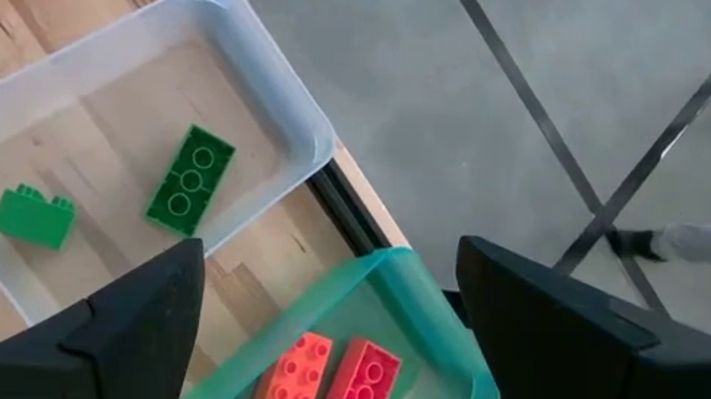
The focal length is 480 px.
Prompt: What horizontal-and-vertical displacement aligns the gripper with the green bin at x=429, y=293? A rough figure will do.
Response: right: 0.08 meters, down: 0.12 meters

Prompt: How far forward of the tool tip is the green bin at x=429, y=293, along the tool axis? A rough figure will do.
Response: 0.16 meters

